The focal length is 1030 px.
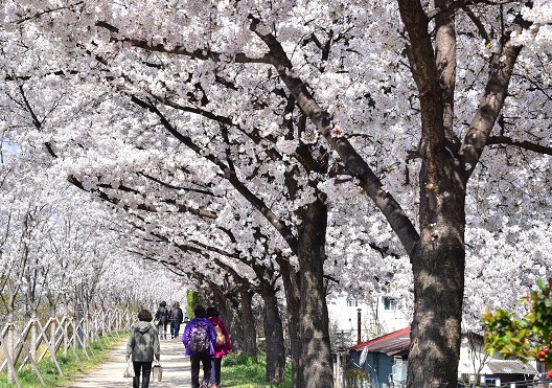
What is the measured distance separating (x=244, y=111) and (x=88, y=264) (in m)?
30.1

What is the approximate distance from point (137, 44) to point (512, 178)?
4.91 m

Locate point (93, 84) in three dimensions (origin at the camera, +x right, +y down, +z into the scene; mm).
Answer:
(-2282, -1374, 12781)

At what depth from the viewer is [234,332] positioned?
152ft

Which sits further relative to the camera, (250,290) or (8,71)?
(250,290)

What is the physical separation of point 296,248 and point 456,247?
246 inches

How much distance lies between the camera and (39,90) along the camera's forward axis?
52.6 ft

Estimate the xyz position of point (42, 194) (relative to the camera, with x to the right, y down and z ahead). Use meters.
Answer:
(-5.40, 0.00, 23.47)

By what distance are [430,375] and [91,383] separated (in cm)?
1971

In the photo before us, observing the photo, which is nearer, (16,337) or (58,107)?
(58,107)

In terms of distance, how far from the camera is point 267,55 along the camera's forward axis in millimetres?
10139

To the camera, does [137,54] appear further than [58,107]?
No

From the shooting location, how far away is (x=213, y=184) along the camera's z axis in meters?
17.0

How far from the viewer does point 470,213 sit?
14479 millimetres

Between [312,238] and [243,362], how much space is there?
1944 cm

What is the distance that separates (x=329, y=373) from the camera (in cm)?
1211

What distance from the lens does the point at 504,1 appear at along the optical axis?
7.68m

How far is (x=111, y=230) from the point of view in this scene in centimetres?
3065

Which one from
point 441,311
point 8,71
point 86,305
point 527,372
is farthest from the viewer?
point 86,305

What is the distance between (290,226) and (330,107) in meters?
5.60

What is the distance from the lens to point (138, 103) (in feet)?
42.5

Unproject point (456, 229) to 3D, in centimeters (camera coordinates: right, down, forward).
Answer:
(129, 26, 749)

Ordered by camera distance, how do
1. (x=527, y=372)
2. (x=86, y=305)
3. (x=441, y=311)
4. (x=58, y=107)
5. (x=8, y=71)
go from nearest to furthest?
(x=441, y=311) < (x=8, y=71) < (x=58, y=107) < (x=527, y=372) < (x=86, y=305)
